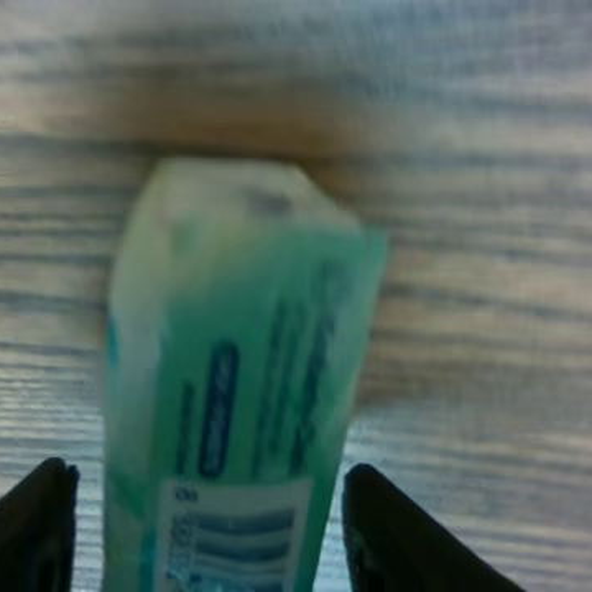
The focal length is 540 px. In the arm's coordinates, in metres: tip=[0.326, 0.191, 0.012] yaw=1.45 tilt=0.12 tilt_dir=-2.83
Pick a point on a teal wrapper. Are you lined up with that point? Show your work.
Teal wrapper: at (208, 377)
Spot straight below the gripper: (222, 489)
Gap right in the picture ≈ -0.001 m
Gap up in the picture ≈ 0.031 m
Picture right, in the arm's axes = (cos(yaw), sin(yaw)) = (cos(1.45), sin(1.45)) = (0.121, 0.993)
Picture up, in the arm's axes = (-sin(yaw), cos(yaw)) = (-0.993, 0.121)
Move = gap right * picture right + gap up * picture up = -0.001 * (0.121, 0.993) + 0.031 * (-0.993, 0.121) = (-0.031, 0.003) m
Goal = tip + move = (0.326, 0.191) + (-0.031, 0.003) = (0.295, 0.194) m
Distance to move = sqrt((-0.031)^2 + 0.003^2) = 0.031 m
Lined up (within 0.02 m)? 0.031 >= 0.02, so no
